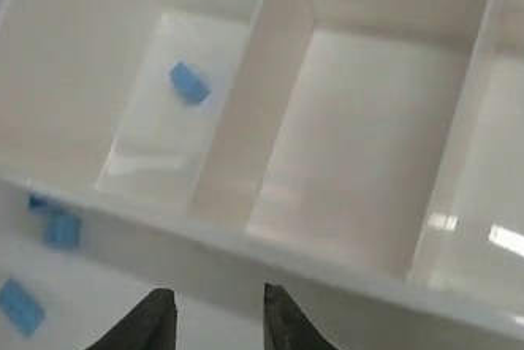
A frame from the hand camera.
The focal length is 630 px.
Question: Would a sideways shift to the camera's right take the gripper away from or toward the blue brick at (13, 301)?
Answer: away from

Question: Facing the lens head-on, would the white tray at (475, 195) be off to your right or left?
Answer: left

